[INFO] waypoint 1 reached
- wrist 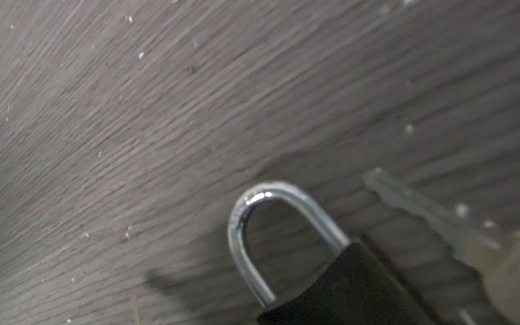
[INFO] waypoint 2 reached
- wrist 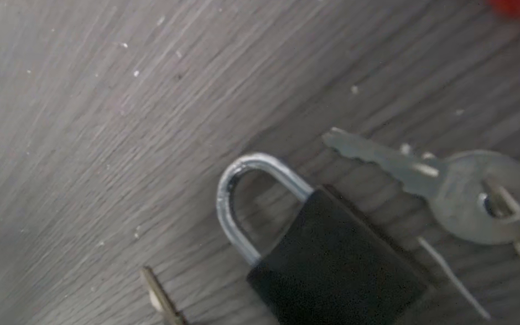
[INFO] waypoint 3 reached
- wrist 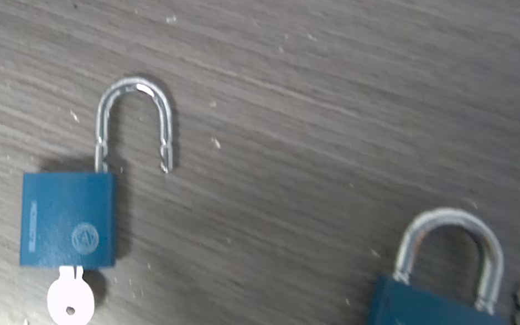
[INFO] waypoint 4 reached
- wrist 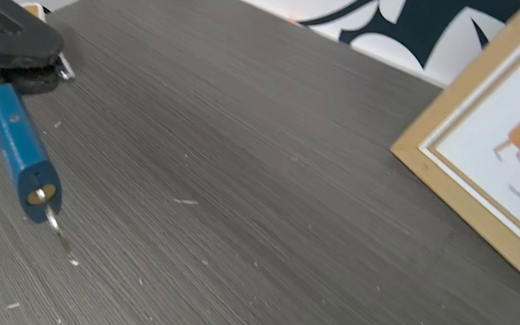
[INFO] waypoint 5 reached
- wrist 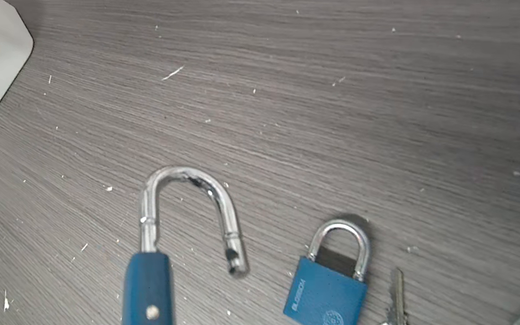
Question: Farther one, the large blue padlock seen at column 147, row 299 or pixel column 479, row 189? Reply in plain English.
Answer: In terms of distance to the camera, between the large blue padlock seen at column 147, row 299 and pixel column 479, row 189 the larger belongs to pixel column 479, row 189.

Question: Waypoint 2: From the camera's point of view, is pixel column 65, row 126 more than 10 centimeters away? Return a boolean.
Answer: true

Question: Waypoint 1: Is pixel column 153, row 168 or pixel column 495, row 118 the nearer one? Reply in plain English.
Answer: For pixel column 153, row 168 versus pixel column 495, row 118, closer to the camera is pixel column 495, row 118.

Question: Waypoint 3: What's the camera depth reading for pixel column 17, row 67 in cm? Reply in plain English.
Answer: The photo places pixel column 17, row 67 at a depth of 14.2 centimeters.

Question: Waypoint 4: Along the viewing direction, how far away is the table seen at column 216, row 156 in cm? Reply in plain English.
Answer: Seen from the camera, the table seen at column 216, row 156 lies at a depth of 40.0 centimeters.

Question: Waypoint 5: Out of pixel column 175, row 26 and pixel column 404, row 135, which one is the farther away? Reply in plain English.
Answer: For pixel column 175, row 26 versus pixel column 404, row 135, the deeper object is pixel column 175, row 26.

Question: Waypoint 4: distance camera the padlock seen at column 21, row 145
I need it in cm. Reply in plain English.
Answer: The estimated depth of the padlock seen at column 21, row 145 from the camera is 9.9 centimeters.

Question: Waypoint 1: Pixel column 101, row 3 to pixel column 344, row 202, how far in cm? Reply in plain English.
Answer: From pixel column 101, row 3 to pixel column 344, row 202 it is 11.0 centimeters.

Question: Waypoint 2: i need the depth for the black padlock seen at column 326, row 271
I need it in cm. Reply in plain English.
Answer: The camera is separated from the black padlock seen at column 326, row 271 by 9.1 centimeters.

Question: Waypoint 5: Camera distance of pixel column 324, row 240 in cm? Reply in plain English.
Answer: The camera is separated from pixel column 324, row 240 by 25.4 centimeters.

